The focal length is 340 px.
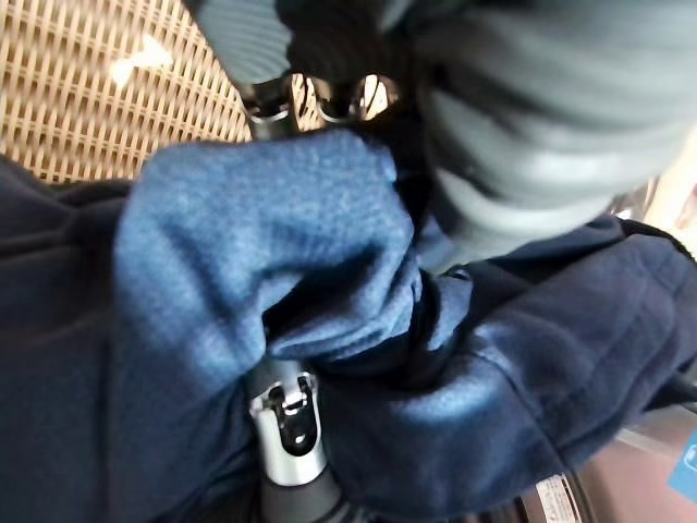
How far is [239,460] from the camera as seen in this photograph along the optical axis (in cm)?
11.0

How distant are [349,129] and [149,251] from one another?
0.168 feet

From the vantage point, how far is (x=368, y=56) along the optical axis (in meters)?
0.07

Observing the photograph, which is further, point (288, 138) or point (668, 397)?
point (668, 397)

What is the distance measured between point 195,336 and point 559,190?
0.08 metres

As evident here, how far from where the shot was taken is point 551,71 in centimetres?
4.5

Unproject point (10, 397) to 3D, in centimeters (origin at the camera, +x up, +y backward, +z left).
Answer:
(-3.1, -9.1, 9.3)

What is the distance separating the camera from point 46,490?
0.09 metres

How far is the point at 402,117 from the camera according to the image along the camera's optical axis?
82 millimetres

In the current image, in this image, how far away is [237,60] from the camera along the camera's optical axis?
0.08m

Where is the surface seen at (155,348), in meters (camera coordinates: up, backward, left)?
(-0.016, -0.081, 0.048)

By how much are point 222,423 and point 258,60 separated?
9.7 centimetres

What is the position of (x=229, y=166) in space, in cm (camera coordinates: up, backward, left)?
(2.4, -7.2, 2.7)

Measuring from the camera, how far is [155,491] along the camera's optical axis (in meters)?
0.10

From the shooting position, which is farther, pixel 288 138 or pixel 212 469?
pixel 212 469

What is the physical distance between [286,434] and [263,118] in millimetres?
95

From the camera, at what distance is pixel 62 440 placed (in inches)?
3.61

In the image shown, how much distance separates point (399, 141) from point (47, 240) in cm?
11.9

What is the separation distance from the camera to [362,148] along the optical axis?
76 mm

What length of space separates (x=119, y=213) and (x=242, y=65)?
0.07 m
